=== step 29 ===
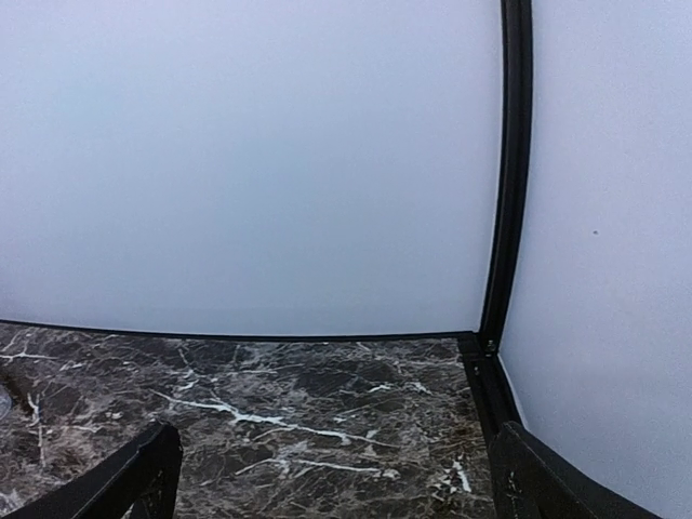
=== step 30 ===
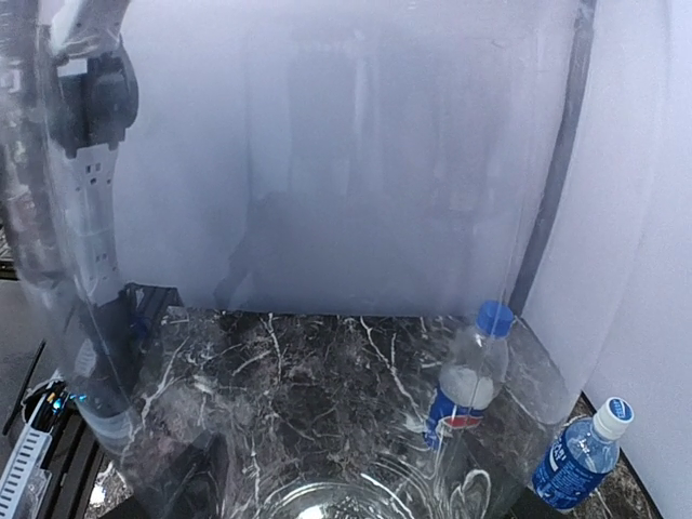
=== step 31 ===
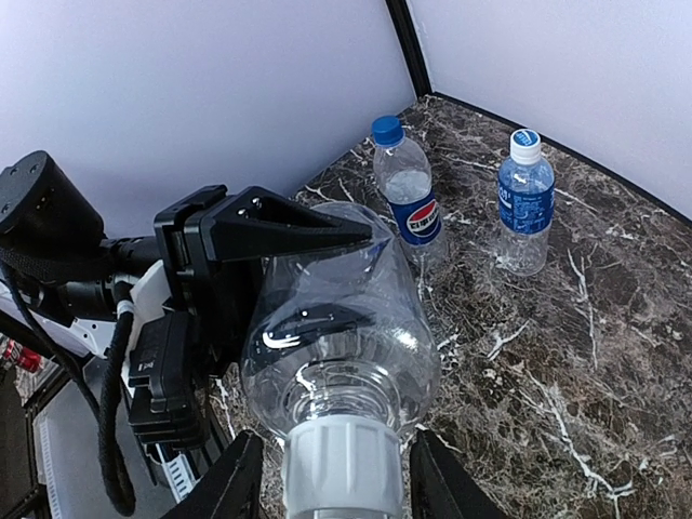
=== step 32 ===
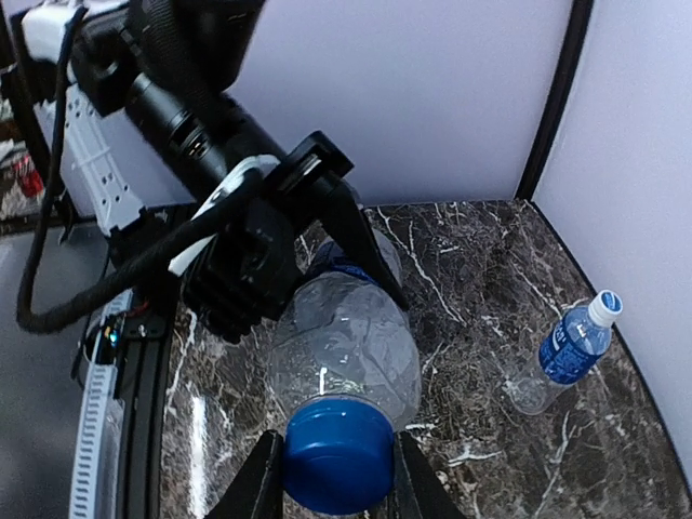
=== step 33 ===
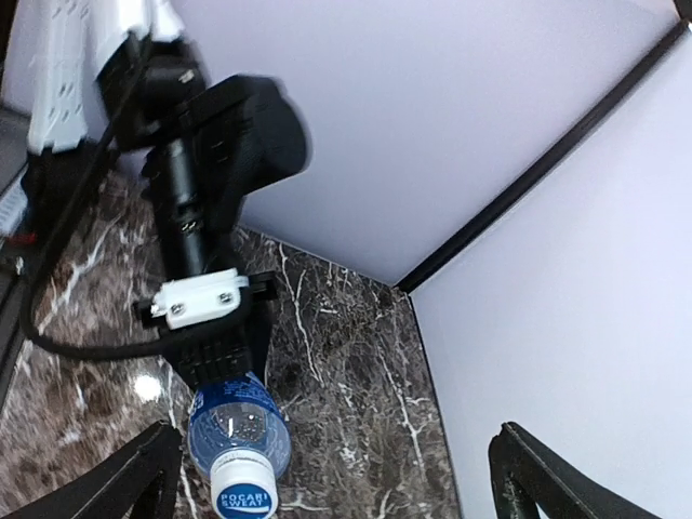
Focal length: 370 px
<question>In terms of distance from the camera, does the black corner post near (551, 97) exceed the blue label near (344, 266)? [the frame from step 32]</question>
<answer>Yes.</answer>
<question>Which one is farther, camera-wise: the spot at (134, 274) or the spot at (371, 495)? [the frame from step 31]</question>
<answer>The spot at (134, 274).</answer>
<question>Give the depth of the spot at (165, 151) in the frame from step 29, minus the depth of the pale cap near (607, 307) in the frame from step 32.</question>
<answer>16.9 centimetres.</answer>
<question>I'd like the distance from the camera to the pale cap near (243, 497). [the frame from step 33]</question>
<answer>13.6 centimetres.</answer>
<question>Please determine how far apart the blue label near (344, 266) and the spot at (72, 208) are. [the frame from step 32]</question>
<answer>72.0 centimetres.</answer>
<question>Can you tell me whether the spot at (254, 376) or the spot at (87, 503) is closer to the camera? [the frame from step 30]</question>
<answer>The spot at (87, 503).</answer>
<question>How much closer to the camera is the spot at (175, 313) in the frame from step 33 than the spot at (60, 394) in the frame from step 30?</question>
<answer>22.4 centimetres.</answer>
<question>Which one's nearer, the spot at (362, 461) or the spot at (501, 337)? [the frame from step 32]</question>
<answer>The spot at (362, 461).</answer>
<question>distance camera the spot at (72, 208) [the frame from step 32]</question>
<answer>63.1 centimetres.</answer>
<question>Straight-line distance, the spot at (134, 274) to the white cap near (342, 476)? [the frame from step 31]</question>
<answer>16.7 centimetres.</answer>
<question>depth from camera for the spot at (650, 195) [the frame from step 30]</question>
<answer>41.8 centimetres.</answer>
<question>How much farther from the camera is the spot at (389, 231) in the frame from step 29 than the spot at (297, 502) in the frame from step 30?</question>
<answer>14.8 centimetres.</answer>
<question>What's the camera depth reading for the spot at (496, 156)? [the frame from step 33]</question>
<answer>68.4 centimetres.</answer>
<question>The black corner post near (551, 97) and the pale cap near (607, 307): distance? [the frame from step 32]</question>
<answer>53.0 centimetres.</answer>
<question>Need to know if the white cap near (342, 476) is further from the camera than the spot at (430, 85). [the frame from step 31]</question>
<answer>No.</answer>
